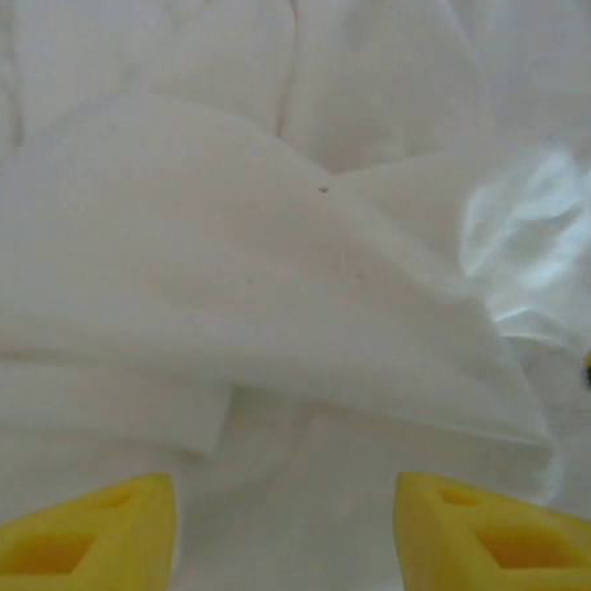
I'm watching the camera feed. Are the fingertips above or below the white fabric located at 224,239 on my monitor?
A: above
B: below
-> B
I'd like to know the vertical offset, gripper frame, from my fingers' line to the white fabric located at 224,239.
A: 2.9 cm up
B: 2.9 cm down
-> A
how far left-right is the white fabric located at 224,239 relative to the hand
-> 1.5 cm to the left
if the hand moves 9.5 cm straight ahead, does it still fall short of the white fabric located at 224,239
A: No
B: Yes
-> A
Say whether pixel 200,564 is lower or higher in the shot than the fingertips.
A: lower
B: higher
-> A
